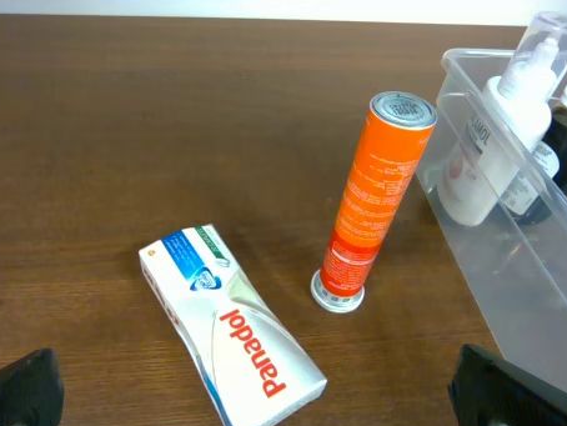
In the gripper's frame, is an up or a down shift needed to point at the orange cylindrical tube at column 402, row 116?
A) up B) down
A
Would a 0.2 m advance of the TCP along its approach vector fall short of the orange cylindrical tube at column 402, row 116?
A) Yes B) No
B
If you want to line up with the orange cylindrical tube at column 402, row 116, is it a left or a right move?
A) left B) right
B
